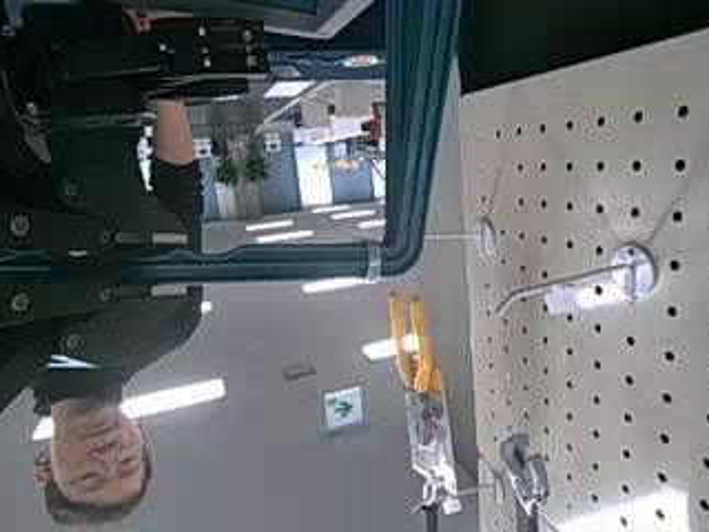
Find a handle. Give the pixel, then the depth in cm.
(419, 346), 44 cm
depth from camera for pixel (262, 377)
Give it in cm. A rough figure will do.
381 cm
